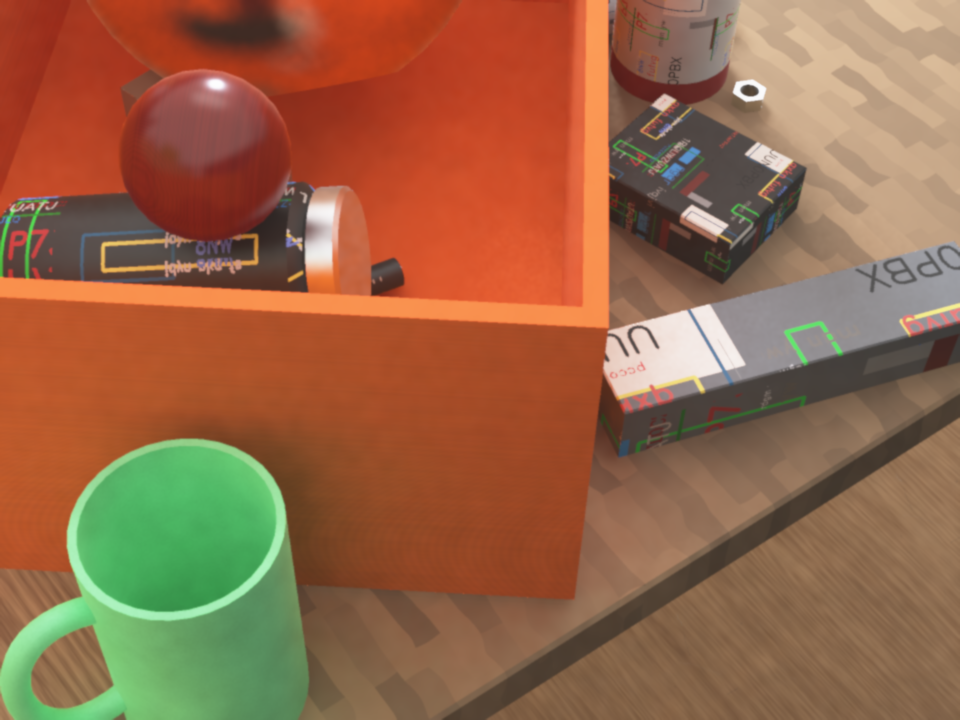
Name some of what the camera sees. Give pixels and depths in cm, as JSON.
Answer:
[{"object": "nut", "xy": [752, 98], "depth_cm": 81.1}, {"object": "box", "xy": [698, 187], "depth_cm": 73.5}]

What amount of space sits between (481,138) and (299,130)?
96mm

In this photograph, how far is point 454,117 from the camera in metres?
0.80

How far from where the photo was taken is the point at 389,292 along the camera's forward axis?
0.72m

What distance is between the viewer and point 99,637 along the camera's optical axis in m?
0.52

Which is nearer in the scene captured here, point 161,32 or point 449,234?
point 161,32

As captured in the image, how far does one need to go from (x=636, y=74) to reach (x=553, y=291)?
0.16m

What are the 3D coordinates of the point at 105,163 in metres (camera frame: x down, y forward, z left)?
(-0.101, 0.776, 0.192)

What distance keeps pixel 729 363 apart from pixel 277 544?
244mm

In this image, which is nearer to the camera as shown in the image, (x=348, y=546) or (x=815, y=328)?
(x=348, y=546)

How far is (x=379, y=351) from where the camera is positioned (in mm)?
504

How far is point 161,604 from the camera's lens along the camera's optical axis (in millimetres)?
594

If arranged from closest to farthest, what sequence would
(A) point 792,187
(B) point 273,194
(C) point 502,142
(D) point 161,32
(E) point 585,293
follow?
(E) point 585,293
(B) point 273,194
(D) point 161,32
(A) point 792,187
(C) point 502,142

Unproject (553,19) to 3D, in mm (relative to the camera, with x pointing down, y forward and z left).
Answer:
(-193, 858, -42)

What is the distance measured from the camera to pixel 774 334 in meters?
0.67

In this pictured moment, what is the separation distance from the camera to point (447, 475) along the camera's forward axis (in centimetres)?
55.7

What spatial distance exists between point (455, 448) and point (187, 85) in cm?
17.1

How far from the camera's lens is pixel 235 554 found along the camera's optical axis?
579 millimetres
